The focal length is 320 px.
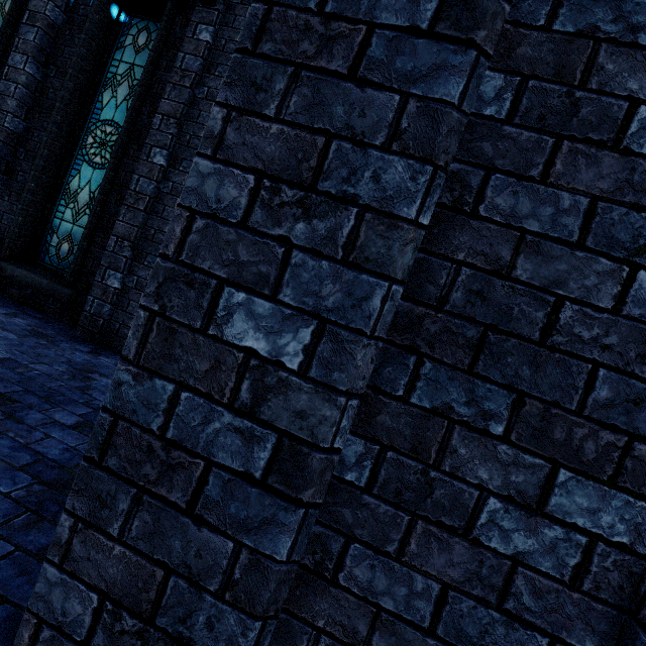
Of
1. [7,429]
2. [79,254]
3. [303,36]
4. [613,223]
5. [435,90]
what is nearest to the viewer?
[435,90]

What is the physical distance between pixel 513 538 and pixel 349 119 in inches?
60.4

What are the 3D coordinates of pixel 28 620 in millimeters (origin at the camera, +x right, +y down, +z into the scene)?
(-1015, 1025, 1114)

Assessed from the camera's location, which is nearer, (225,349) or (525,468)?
(225,349)

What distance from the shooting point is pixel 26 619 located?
1116 mm

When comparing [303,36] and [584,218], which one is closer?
[303,36]

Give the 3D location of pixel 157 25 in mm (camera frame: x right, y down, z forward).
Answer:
(-2816, -5073, 5512)

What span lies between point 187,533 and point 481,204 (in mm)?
1543

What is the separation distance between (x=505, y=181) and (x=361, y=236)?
0.66 m

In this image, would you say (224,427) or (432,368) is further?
(432,368)

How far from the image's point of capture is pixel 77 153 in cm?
564

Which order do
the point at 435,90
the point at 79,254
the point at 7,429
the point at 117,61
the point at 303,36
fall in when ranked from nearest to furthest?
the point at 435,90
the point at 303,36
the point at 7,429
the point at 79,254
the point at 117,61

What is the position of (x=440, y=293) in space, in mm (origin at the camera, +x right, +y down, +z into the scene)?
(448, -113, 1230)

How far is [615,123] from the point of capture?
1164 mm

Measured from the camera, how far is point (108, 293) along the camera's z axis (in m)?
4.81

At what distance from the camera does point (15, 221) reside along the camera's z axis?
5.34 metres

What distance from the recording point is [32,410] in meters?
2.64

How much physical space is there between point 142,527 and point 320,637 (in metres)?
0.81

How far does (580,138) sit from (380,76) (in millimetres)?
787

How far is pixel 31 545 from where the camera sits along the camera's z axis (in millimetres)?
1572

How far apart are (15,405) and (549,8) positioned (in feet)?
13.4

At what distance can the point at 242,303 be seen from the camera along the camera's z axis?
1049mm

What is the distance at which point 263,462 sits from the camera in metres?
1.01
